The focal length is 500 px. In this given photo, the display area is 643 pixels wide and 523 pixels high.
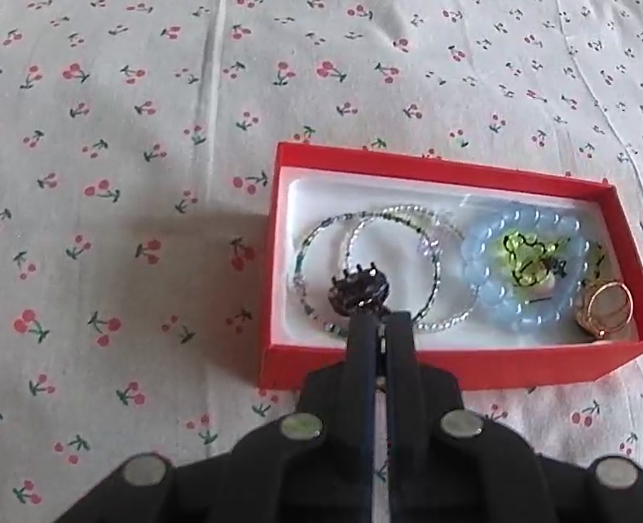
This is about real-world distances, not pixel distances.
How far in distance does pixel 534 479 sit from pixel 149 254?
0.194 m

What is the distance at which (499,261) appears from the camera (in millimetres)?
218

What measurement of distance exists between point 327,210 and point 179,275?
0.073 m

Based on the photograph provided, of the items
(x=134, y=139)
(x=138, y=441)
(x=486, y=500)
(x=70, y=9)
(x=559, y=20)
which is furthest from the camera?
(x=559, y=20)

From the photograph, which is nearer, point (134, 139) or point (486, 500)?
point (486, 500)

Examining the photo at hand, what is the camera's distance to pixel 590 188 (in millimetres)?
229

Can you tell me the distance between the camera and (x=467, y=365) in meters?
0.185

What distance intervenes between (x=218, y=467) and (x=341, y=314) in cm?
11.8

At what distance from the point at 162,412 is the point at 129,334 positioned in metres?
0.036

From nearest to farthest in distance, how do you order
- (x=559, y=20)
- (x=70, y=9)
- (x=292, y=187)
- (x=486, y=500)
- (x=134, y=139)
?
(x=486, y=500) < (x=292, y=187) < (x=134, y=139) < (x=70, y=9) < (x=559, y=20)

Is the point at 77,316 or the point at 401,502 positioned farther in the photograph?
the point at 77,316

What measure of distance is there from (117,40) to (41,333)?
0.180m

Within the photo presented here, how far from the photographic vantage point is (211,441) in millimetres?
193

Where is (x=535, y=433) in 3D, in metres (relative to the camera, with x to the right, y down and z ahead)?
(0.102, 0.087, 0.220)

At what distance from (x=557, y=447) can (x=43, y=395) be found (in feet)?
0.773

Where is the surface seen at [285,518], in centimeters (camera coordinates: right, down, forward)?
(-0.6, 3.9, 6.8)

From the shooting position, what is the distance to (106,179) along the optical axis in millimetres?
231

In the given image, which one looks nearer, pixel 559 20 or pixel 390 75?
pixel 390 75

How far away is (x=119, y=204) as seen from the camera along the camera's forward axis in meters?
0.227

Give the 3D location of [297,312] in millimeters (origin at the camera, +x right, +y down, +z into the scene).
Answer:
(-9, 19, 192)

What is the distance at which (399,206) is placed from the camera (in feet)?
0.728

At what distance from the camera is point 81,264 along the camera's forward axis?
0.211m

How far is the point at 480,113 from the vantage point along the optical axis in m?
0.293
